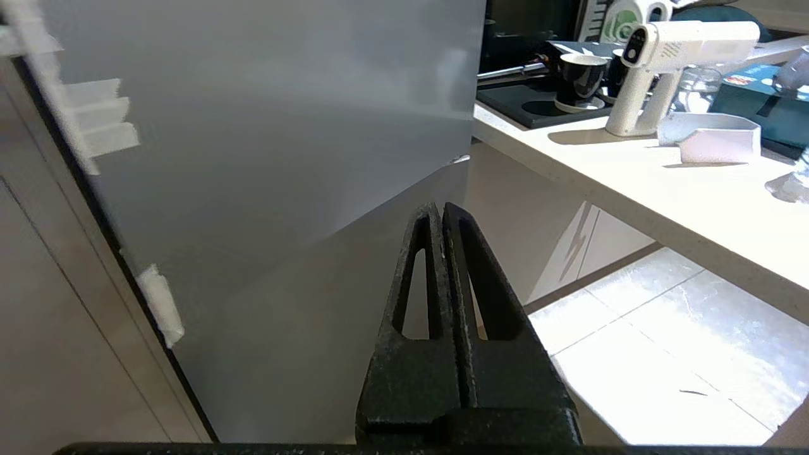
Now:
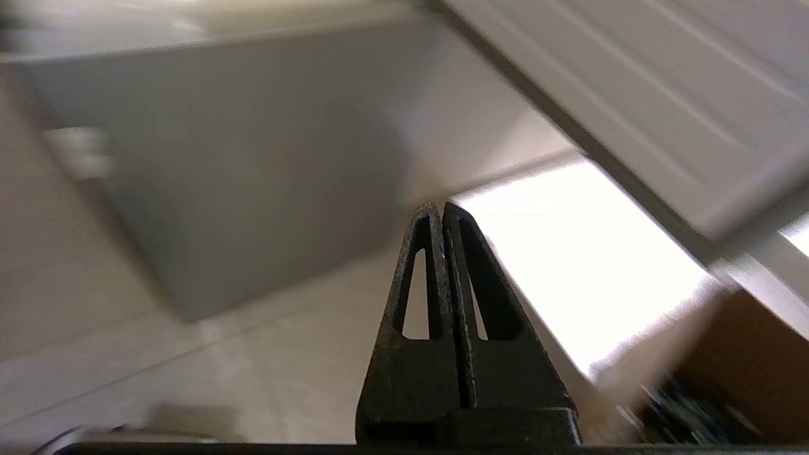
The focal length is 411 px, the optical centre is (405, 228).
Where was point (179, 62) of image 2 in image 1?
[246, 231]
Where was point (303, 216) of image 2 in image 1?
[355, 358]
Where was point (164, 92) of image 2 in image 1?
[233, 257]
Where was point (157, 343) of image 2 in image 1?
out of view
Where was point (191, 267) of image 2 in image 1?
[250, 421]
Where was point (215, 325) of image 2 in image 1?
out of view
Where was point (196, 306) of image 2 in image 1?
out of view
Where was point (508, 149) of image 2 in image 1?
[548, 270]
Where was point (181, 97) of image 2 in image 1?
[247, 258]
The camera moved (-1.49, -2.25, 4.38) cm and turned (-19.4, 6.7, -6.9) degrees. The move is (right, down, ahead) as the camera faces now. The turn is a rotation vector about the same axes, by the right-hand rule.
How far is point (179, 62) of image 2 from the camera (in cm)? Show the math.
In image 1: (246, 231)
Lens distortion: small
With the camera's turn undone = (246, 231) rotated by (19.4, -6.7, 6.9) degrees = (184, 57)
Disparity in x = 184 − 179 = 5 px, too small to triangulate
Depth by eye ≈ 53.5 cm
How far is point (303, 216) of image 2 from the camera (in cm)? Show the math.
In image 1: (355, 358)
Lens distortion: small
With the camera's turn undone = (355, 358) rotated by (19.4, -6.7, 6.9) degrees = (302, 207)
Disparity in y = 207 − 216 = -9 px, too small to triangulate
Depth by eye ≈ 93.3 cm
